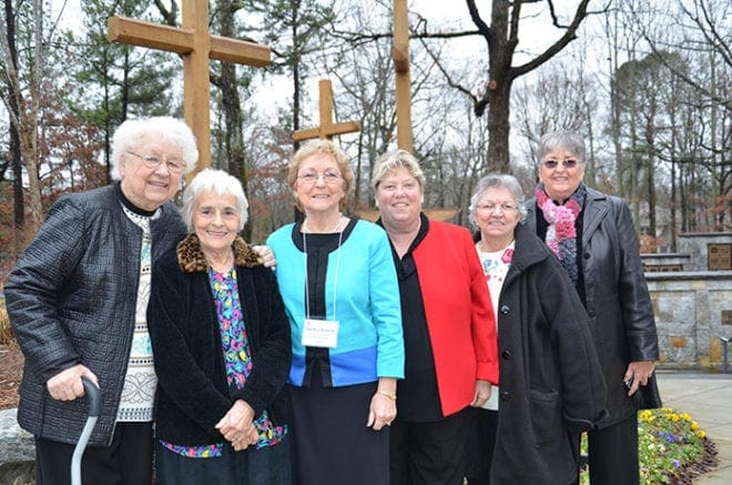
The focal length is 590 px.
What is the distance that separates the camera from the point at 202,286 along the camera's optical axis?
2.09 meters

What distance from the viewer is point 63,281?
6.68 ft

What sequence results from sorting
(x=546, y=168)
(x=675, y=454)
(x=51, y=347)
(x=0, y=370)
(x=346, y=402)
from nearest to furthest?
(x=51, y=347), (x=346, y=402), (x=546, y=168), (x=675, y=454), (x=0, y=370)

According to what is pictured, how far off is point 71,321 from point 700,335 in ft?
29.2

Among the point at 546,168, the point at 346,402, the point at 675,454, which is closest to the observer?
the point at 346,402

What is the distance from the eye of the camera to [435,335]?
96.8 inches

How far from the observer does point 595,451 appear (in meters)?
2.81

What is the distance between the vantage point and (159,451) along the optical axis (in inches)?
83.3

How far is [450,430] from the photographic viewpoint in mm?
2516

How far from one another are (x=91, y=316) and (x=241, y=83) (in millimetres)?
15473

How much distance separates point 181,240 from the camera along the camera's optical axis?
2270 mm

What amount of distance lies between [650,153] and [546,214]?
17.1 metres

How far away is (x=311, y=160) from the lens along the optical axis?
2.38 metres

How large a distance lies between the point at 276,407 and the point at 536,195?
1.64 m

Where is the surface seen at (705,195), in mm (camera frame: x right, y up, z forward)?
(17327, 2374, 29969)

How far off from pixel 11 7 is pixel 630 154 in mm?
24293

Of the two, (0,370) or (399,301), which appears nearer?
(399,301)

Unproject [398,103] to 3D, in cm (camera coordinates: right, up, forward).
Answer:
(26, 109, 462)

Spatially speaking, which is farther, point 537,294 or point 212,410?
point 537,294

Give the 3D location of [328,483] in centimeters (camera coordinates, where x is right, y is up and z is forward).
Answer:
(-15, -94, 230)

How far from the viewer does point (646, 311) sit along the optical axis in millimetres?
2686

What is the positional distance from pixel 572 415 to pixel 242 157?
8240mm
